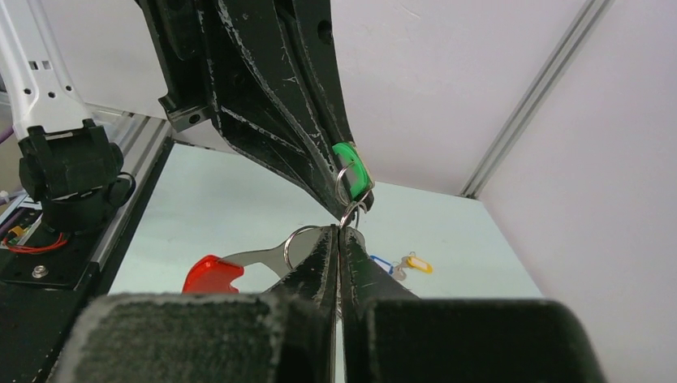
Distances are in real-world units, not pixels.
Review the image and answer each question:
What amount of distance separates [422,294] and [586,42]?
568 millimetres

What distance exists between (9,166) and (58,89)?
0.770 ft

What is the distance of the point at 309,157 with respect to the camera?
0.153 metres

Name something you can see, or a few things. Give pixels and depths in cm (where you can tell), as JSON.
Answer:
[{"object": "blue-tagged key", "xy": [382, 264]}, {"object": "red band", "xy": [209, 273]}, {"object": "tan-tagged key", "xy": [417, 261], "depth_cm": 60.4}, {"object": "silver keyring", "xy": [300, 241]}]

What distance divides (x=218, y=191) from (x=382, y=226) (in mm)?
300

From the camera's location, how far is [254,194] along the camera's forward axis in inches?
24.29

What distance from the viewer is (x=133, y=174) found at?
55.7 centimetres

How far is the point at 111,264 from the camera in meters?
0.436

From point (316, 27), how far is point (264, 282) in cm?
40.3

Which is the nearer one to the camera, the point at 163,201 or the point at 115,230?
the point at 115,230

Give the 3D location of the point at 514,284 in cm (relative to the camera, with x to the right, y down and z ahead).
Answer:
(32.8, 17.3, 64.4)

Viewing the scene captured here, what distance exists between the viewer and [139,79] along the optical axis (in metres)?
0.656

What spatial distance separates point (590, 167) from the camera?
23.86 inches

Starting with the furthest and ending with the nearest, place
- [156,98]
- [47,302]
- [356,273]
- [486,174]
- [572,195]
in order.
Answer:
[486,174], [156,98], [572,195], [47,302], [356,273]

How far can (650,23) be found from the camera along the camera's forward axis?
0.552 meters

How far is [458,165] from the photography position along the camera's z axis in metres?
0.859

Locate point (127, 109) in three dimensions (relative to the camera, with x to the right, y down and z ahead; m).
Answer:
(-0.417, -0.161, 0.689)

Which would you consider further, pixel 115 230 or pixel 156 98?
pixel 156 98
